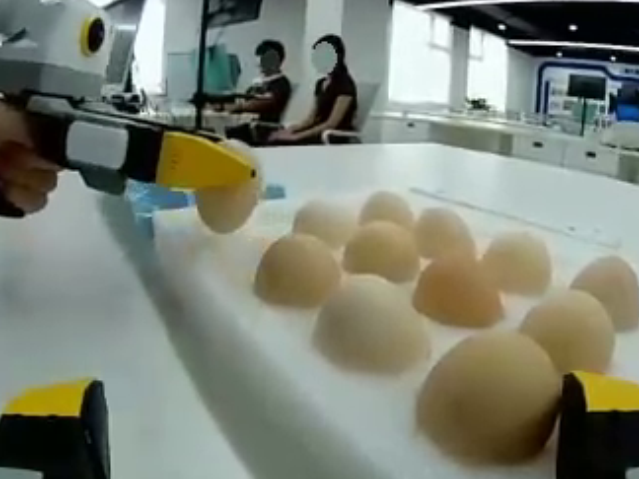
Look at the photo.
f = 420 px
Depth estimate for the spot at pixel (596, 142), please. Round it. 215 centimetres.
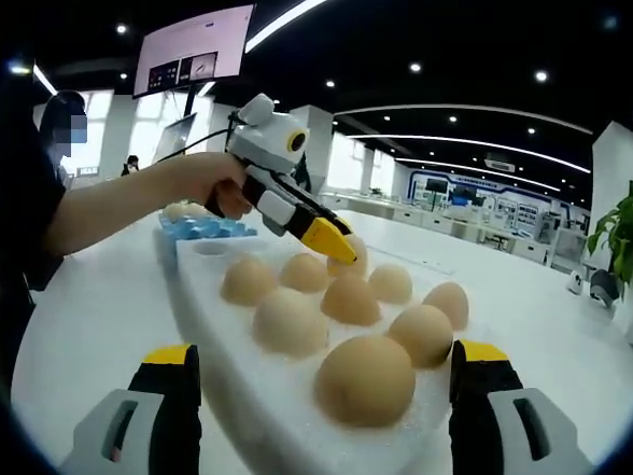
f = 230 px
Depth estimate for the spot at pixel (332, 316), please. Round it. 14 centimetres.
